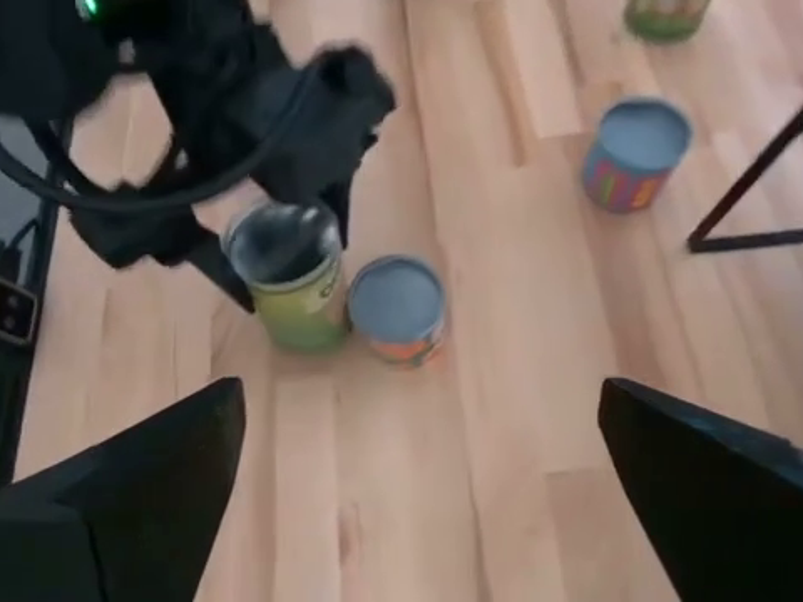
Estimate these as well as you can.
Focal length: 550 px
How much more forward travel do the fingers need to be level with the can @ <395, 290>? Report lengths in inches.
9.8
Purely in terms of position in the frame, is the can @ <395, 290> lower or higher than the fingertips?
Higher
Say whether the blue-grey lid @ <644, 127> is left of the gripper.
Nope
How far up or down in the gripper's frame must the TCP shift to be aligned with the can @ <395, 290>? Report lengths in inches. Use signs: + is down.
2.5
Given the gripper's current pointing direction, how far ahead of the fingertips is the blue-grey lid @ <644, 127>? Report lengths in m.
0.317
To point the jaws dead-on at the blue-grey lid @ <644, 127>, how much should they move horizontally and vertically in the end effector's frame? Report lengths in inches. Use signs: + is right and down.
7.1, -1.5
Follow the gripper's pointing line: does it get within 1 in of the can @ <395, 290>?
Nope
